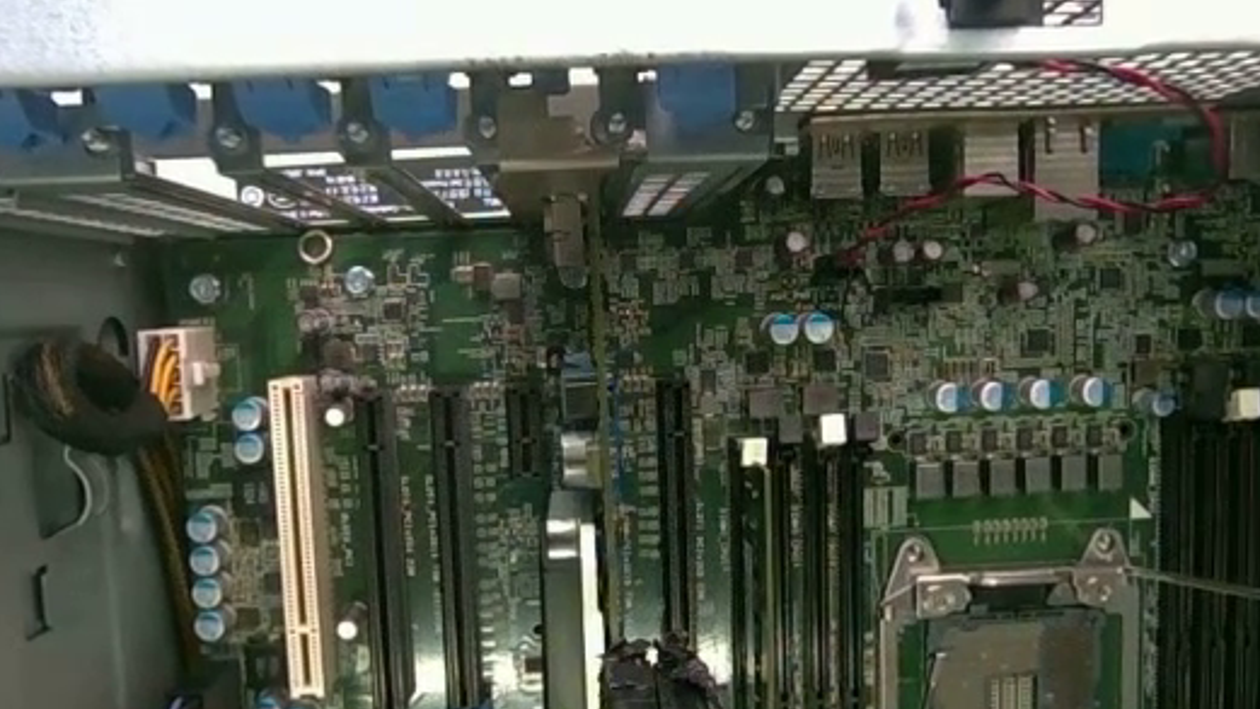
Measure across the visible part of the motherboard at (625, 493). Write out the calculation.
Physical span ≈ 27.5 cm
Opposite edges: (187, 489), (1164, 499)
Apparent span = √((1164 − 187)² + (499 − 489)²) = 977 px
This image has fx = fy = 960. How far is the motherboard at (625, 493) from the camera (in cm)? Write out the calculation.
Distance from the camera = focal length × physical span / apparent span = 960 × 27.5 / 977 = 27.0 cm
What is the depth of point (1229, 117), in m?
0.236
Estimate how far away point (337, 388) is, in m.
0.254
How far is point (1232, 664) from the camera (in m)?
0.272
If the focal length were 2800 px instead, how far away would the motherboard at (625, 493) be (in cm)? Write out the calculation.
Distance from the camera = focal length × physical span / apparent span = 2800 × 27.5 / 977 = 78.8 cm
